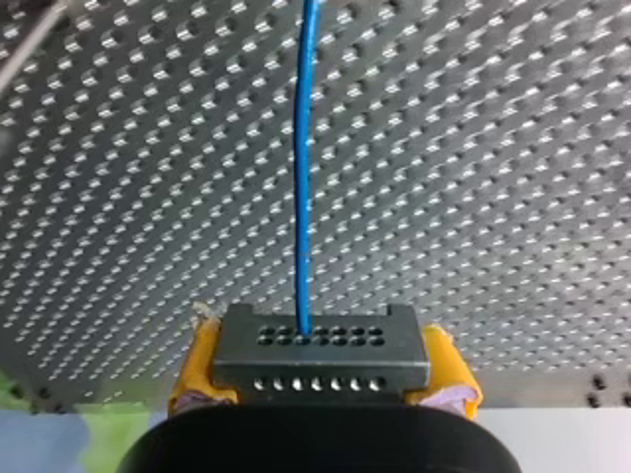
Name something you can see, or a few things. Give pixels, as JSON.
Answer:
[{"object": "connector", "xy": [318, 353]}]

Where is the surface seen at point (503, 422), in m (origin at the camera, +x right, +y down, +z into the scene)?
(0.178, 0.176, 0.558)

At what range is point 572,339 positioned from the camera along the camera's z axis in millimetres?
455

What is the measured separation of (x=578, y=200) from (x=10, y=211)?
0.362 meters

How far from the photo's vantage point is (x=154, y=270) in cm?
42.8

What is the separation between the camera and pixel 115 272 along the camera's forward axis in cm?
43.3

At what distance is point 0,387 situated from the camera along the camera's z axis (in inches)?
22.23

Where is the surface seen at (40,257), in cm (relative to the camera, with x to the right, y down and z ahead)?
(-19.7, 1.5, 42.5)

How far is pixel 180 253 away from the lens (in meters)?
0.414

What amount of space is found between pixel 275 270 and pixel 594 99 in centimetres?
22.6

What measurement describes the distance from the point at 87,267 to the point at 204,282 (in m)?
0.084

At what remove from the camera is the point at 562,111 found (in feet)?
1.040

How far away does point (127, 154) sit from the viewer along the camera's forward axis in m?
0.355

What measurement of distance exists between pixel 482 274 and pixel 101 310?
0.955 feet

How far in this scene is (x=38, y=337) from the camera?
499 millimetres

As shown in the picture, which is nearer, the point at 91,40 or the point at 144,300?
the point at 91,40

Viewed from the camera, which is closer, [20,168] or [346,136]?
[346,136]

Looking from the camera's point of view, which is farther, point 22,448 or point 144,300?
point 22,448
